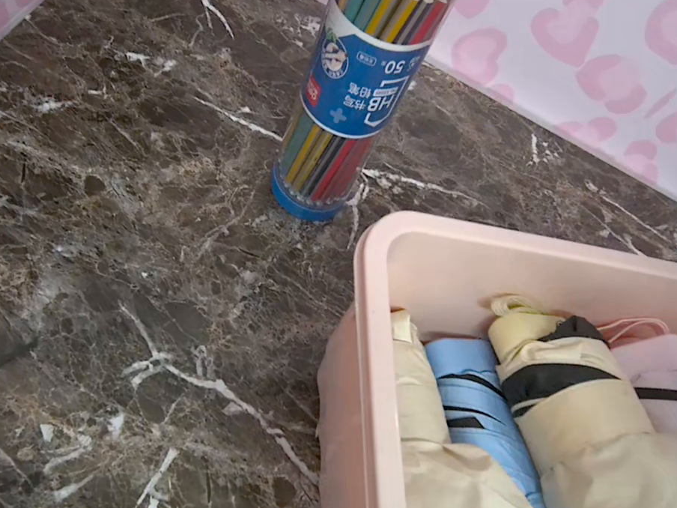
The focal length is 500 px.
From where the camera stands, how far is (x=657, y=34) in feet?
1.78

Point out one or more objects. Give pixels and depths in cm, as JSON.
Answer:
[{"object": "pencil tube", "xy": [363, 71], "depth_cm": 30.8}]

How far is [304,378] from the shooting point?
0.35m

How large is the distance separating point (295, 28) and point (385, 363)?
41.7 cm

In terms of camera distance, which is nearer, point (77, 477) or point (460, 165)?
point (77, 477)

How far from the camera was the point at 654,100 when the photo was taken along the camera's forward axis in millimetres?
584

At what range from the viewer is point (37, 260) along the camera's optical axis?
327 mm

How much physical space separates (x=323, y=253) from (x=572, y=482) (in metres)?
0.23

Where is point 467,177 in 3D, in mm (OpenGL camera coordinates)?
(122, 67, -516)

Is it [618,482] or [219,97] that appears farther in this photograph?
[219,97]

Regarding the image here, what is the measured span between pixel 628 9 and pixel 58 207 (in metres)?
0.55

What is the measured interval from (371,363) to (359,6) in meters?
0.18

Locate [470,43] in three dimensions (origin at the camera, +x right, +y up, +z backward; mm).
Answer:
(141, 214, -595)

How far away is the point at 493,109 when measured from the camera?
1.900 ft

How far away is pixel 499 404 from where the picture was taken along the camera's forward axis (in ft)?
1.03

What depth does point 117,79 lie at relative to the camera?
0.43 metres

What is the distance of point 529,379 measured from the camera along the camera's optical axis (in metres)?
0.30

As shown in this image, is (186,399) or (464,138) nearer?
(186,399)
